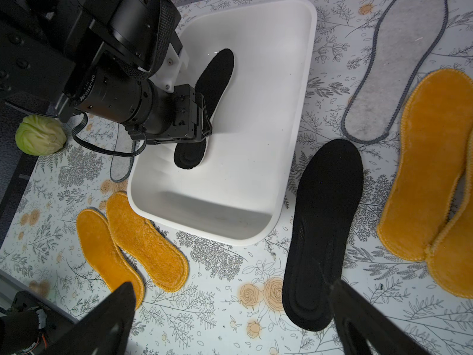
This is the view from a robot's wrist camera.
1. Taking leftward in the camera view as positive, is the sideways position of the grey felt insole at pixel <410, 27> minus that of the gripper positive or negative?
negative
2. Stitching this image onto the left end of a panorama, would the black insole at pixel <330, 189> sit nearer the stitch line than the far edge?
yes
3. Moving your eyes upward from the bottom of the picture, which do you hit first: the grey felt insole at pixel <410, 27> or the black insole at pixel <330, 189>?
the black insole
4. If motion from the black insole at pixel <330, 189>'s position to the grey felt insole at pixel <410, 27>'s position continued one more equal step, would it end up to the left or right of the grey felt insole at pixel <410, 27>?
right
